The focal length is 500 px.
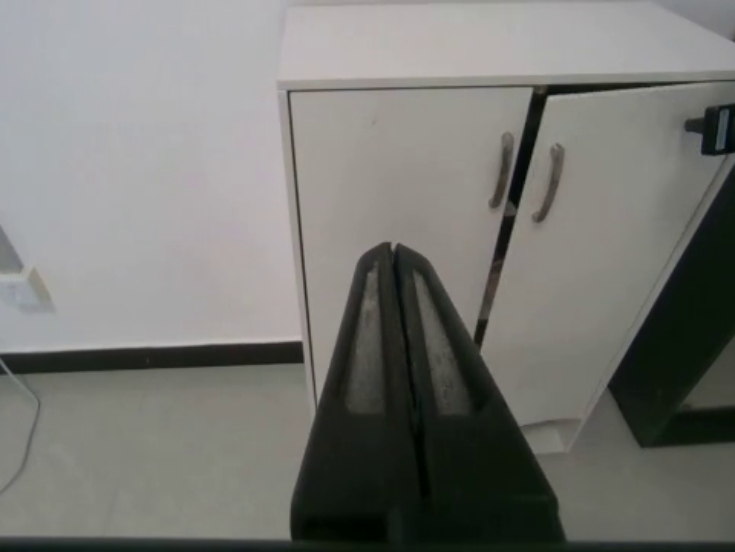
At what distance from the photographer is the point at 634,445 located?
1020 mm

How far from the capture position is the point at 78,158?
777mm

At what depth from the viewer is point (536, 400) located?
86.6 centimetres

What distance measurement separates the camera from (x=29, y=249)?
879 mm

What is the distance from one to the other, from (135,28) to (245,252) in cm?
39.4

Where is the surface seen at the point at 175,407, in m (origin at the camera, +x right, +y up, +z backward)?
(-0.405, -0.275, -1.042)

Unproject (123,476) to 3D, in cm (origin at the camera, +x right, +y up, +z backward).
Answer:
(-46.5, -38.0, -93.4)

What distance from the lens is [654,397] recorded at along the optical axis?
94.5cm

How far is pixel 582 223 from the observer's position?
0.607 m

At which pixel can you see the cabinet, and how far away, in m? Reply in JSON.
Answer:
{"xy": [524, 46], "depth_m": 0.540}

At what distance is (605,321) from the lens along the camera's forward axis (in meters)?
0.732

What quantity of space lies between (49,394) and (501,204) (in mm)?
1021

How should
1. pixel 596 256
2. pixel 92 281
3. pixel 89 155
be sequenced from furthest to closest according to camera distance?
pixel 92 281 > pixel 89 155 > pixel 596 256

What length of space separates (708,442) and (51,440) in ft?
4.344

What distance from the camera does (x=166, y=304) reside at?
992mm

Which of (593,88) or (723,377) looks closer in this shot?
(593,88)

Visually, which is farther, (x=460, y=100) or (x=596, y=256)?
(x=596, y=256)

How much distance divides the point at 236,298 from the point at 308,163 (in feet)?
1.826
